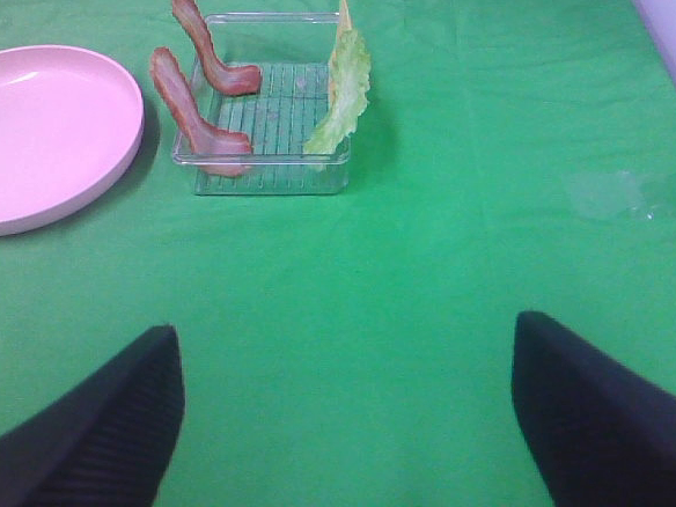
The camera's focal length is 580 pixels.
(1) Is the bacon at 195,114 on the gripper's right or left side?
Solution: left
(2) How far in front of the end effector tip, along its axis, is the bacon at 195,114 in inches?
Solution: 13.9
